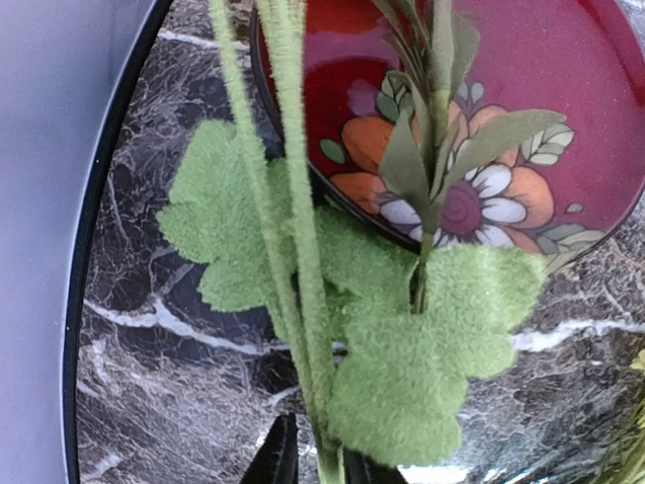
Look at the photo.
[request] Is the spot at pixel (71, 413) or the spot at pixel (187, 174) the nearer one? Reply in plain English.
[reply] Comparing the spot at pixel (71, 413) with the spot at pixel (187, 174), the nearer to the camera is the spot at pixel (187, 174).
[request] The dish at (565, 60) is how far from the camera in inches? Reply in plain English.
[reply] Relative to the camera, the dish at (565, 60) sits at a depth of 3.9 inches.
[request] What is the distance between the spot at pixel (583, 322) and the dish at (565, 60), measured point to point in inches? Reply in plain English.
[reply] Going straight from the spot at pixel (583, 322) to the dish at (565, 60) covers 4.0 inches.
